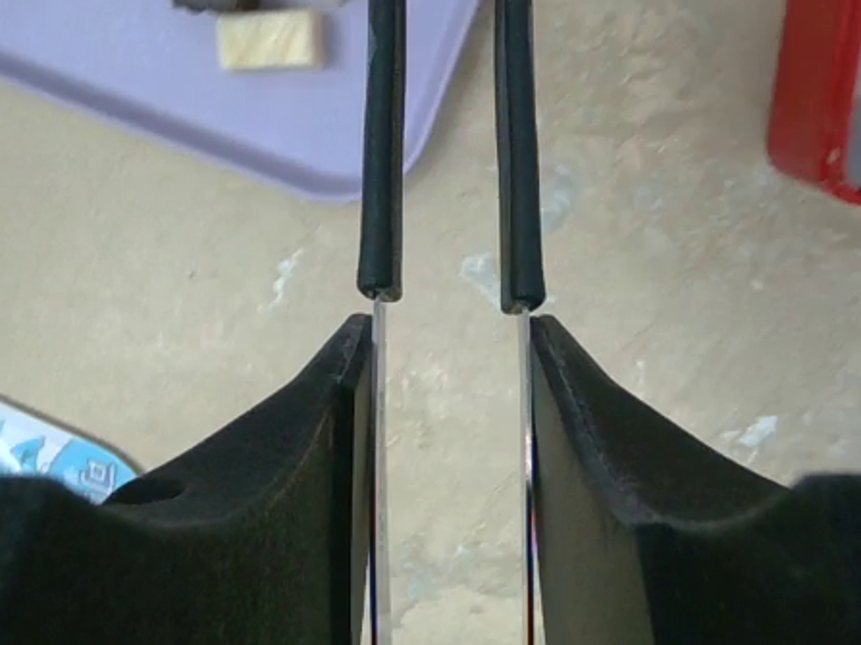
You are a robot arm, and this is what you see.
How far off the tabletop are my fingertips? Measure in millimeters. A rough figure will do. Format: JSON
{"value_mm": 158}

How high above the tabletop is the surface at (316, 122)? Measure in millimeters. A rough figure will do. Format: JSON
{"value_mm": 0}

